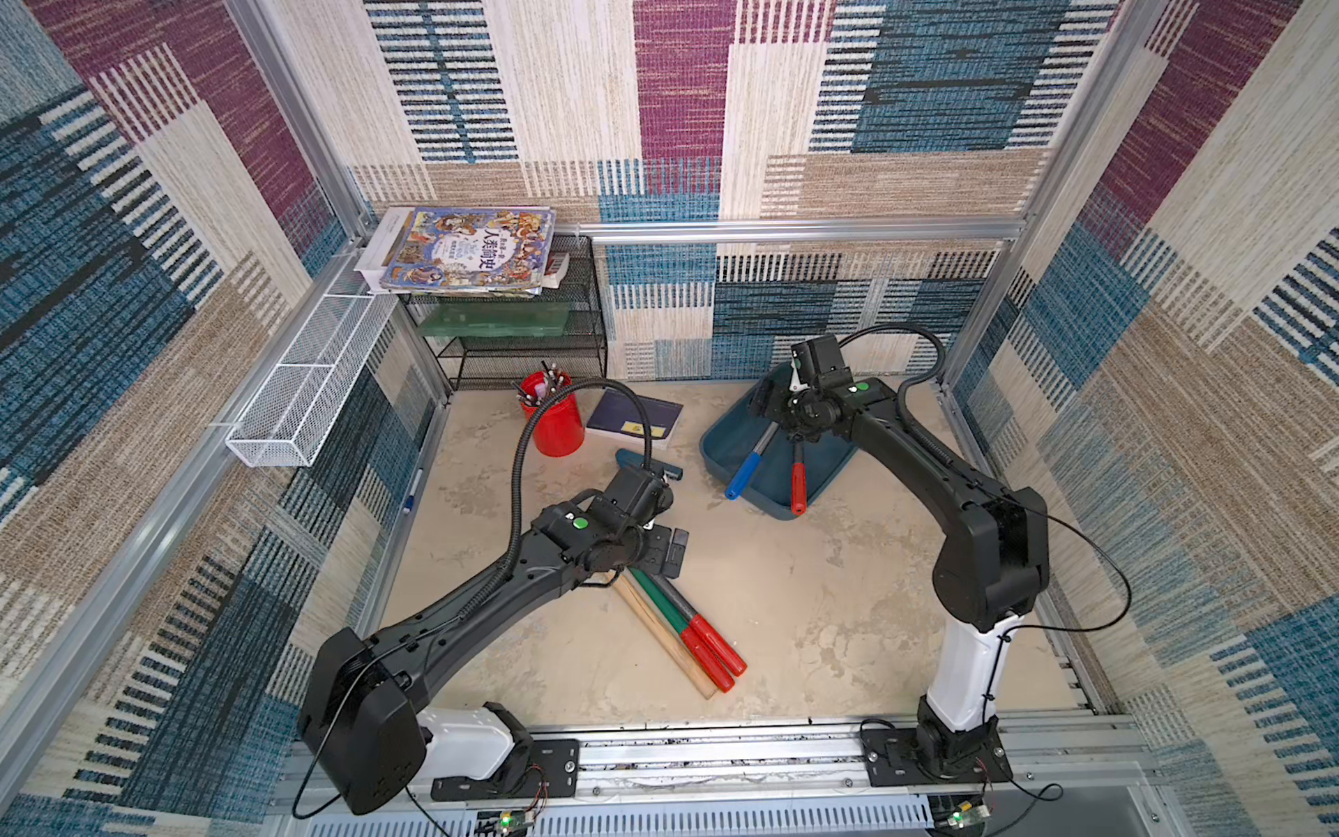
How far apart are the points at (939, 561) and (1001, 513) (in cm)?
7.9
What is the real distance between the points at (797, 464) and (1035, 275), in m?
0.56
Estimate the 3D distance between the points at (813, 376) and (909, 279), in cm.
51.8
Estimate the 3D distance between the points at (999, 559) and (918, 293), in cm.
75.5
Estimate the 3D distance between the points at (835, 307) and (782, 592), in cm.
60.6
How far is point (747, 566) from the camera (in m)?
0.94
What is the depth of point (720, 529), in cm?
100.7
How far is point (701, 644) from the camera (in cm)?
83.9
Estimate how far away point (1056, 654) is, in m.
0.86
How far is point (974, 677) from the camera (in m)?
0.59
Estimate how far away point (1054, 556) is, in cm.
94.6
